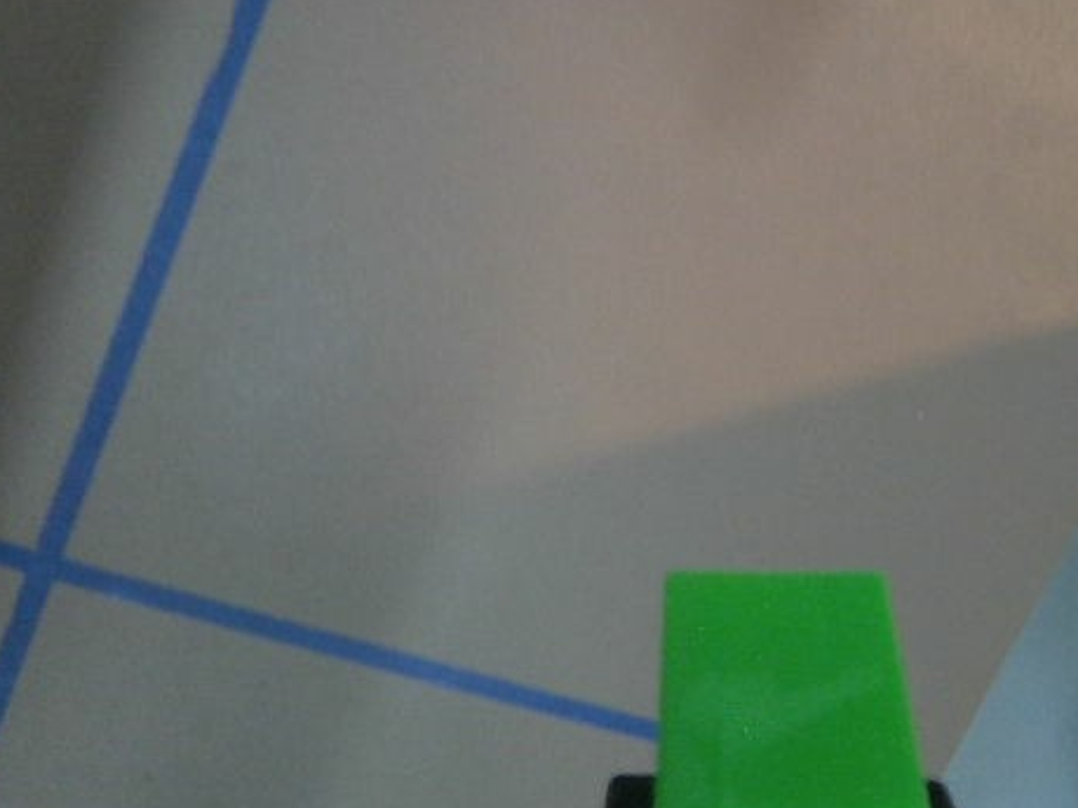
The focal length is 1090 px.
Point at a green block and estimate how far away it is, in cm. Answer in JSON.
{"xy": [783, 696], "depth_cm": 13.4}
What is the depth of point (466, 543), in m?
0.444
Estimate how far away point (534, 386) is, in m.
0.435
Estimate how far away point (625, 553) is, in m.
0.459
